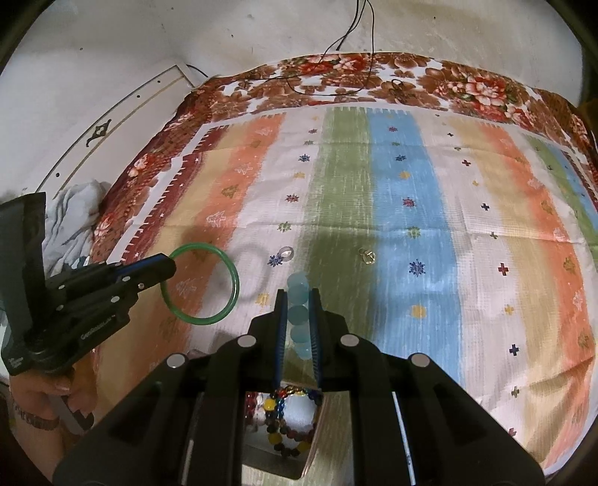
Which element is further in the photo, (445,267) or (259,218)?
(259,218)

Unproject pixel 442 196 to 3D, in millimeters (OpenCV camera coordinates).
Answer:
(236, -75, 319)

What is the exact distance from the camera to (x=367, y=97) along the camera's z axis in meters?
0.566

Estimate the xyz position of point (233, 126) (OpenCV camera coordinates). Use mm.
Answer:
(-197, -350, 612)

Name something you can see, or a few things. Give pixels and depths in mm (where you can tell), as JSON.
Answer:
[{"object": "small silver ring", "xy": [286, 253]}, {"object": "jewelry box", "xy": [262, 449]}, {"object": "small gold charm", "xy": [368, 257], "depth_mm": 291}, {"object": "green bangle", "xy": [232, 288]}, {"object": "multicoloured bead bracelet", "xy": [277, 423]}, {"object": "striped cloth", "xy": [411, 187], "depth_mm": 344}]

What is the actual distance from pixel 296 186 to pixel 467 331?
0.347 meters

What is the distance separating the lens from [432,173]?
1.151ft

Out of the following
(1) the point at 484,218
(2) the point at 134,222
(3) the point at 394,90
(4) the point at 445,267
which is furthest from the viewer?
(3) the point at 394,90

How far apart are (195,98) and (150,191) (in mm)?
586

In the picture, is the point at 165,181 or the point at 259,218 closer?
the point at 259,218

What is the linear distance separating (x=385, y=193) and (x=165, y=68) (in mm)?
1195

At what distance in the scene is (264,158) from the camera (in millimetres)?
466

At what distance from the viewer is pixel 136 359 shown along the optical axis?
9.99 inches

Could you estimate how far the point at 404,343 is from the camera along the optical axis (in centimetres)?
21.9

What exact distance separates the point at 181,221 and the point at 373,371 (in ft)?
1.450

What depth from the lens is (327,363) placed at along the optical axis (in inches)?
2.69

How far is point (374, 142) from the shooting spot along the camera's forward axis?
43.2cm

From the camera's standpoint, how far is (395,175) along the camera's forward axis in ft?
1.200
